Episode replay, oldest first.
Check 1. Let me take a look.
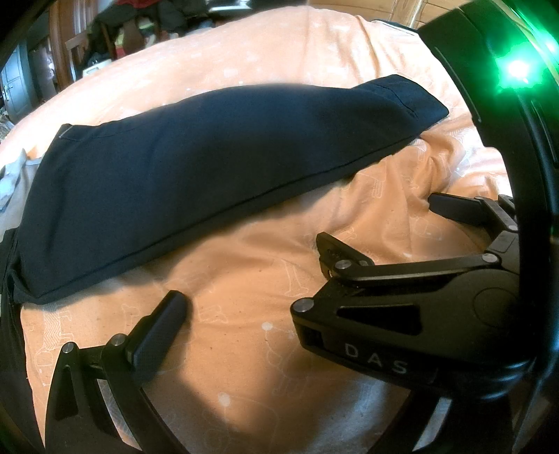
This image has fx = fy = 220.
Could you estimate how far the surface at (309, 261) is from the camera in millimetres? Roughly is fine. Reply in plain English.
The surface at (309, 261) lies at roughly 119 millimetres from the camera.

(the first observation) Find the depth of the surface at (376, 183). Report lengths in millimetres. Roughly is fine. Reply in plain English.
The surface at (376, 183) appears at a camera distance of 136 millimetres.

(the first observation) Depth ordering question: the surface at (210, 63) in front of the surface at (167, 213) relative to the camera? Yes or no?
No.

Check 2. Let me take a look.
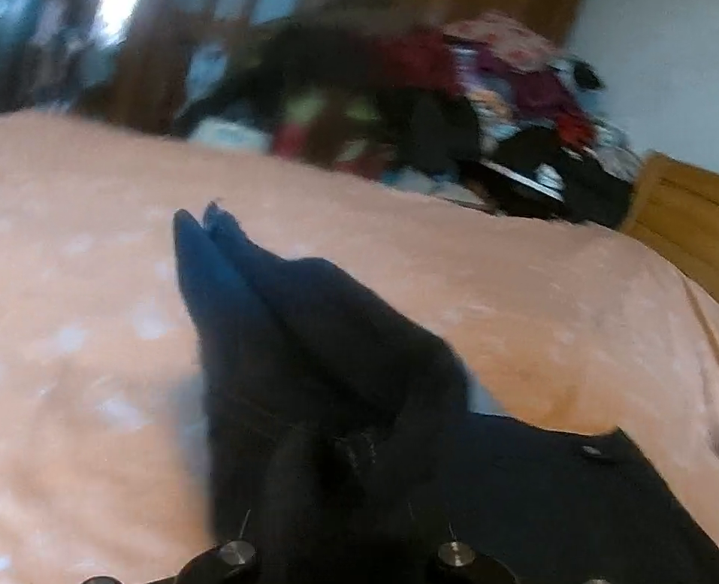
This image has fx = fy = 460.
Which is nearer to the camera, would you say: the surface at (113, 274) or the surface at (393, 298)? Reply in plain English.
Of the surface at (113, 274) and the surface at (393, 298), the one in front from the camera's view is the surface at (113, 274).

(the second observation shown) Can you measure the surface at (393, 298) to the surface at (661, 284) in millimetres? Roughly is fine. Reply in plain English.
Measured in 3D, the distance from the surface at (393, 298) to the surface at (661, 284) is 783 millimetres.

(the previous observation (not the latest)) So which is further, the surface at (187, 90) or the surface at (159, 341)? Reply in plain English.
Depth comparison of the surface at (187, 90) and the surface at (159, 341): the farther is the surface at (187, 90).

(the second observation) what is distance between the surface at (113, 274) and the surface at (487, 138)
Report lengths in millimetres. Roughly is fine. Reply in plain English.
The 3D distance between the surface at (113, 274) and the surface at (487, 138) comes to 1455 millimetres.

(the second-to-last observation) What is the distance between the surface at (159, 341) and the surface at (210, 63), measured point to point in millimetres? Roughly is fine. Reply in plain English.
Measured point to point, the surface at (159, 341) and the surface at (210, 63) are 303 millimetres apart.

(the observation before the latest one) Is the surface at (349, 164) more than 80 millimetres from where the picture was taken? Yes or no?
Yes.

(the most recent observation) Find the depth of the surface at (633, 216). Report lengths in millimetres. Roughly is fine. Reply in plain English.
The surface at (633, 216) lies at roughly 1427 millimetres from the camera.

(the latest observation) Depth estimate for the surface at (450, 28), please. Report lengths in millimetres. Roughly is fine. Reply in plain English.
The range from the camera to the surface at (450, 28) is 1700 millimetres.

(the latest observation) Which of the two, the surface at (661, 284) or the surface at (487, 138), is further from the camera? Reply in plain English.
Comparing the surface at (487, 138) and the surface at (661, 284), the more distant object is the surface at (487, 138).

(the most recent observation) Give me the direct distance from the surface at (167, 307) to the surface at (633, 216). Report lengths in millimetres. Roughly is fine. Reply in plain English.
Measured point to point, the surface at (167, 307) and the surface at (633, 216) are 1577 millimetres apart.

